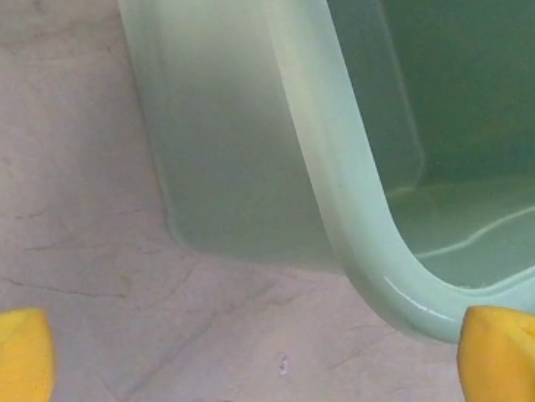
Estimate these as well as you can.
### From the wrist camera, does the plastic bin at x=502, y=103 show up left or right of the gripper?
Right

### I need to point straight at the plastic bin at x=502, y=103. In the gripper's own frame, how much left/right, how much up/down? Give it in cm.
Right: 15.8 centimeters and down: 7.6 centimeters

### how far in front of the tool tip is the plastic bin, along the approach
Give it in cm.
About 26.1 centimeters

